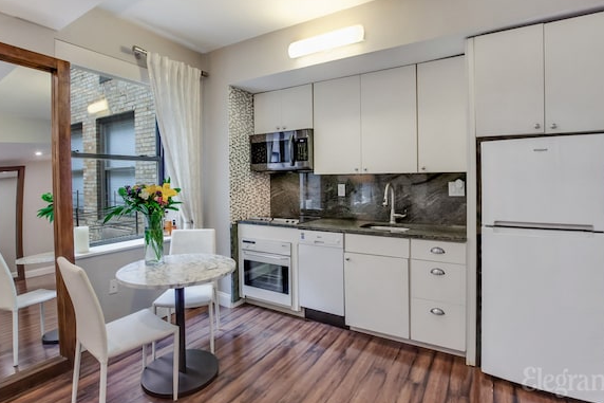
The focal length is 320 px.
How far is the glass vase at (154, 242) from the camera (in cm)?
220.3
